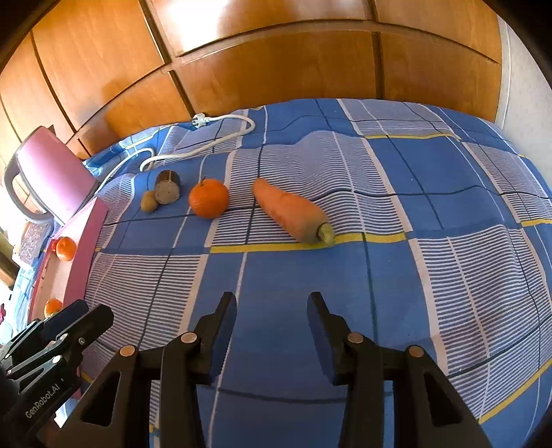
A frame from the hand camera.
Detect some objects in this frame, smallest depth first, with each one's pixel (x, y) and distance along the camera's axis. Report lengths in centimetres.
orange carrot: [306, 223], 14.3 cm
white power cord: [199, 120], 36.3 cm

